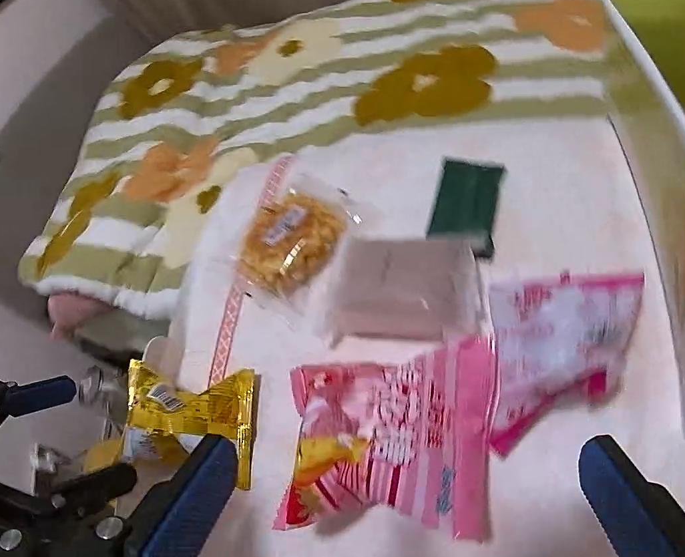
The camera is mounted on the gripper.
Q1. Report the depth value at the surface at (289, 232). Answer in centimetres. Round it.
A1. 32

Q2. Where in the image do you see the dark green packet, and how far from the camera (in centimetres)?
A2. (468, 198), 30 cm

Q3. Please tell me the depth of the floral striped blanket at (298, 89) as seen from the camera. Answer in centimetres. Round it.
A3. 88

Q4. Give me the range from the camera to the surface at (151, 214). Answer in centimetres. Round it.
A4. 79

